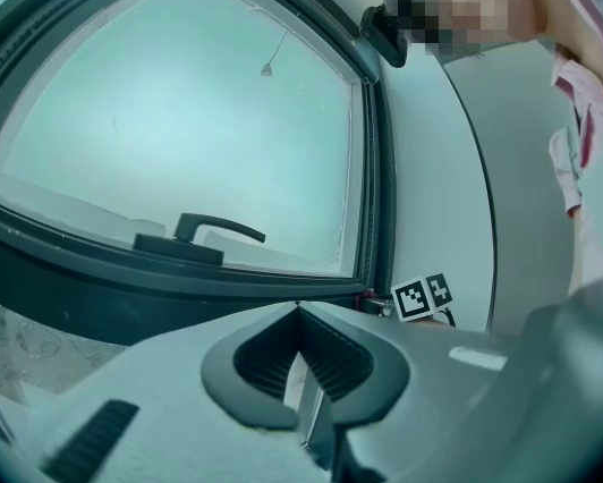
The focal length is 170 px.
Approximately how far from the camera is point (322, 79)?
41.6 cm

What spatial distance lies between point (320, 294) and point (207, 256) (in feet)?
0.666

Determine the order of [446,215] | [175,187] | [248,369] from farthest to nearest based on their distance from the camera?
[446,215] → [175,187] → [248,369]

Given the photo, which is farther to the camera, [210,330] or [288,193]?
[288,193]

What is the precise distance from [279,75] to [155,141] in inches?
13.46

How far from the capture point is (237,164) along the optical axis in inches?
10.64

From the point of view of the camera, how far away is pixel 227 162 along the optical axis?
0.258 metres

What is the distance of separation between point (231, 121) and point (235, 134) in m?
0.026

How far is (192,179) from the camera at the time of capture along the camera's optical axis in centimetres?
22.3

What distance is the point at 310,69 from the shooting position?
378 mm

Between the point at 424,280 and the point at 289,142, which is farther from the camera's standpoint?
the point at 289,142

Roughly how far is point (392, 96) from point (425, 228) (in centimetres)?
52.9

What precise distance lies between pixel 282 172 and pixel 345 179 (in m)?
0.231

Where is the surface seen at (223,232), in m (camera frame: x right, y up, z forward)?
(-0.126, 0.012, 0.263)

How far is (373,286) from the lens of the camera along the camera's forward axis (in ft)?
1.417

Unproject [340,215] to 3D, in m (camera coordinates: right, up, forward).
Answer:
(0.111, 0.071, 0.476)

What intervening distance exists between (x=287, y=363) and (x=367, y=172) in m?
0.494

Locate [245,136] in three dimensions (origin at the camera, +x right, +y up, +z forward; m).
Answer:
(-0.104, 0.195, 0.275)

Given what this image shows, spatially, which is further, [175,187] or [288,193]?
[288,193]

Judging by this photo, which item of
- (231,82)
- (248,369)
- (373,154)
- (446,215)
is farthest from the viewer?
(373,154)

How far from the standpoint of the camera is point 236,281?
0.712 feet

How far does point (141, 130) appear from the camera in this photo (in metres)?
0.160

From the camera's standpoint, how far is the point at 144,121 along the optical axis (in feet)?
0.526
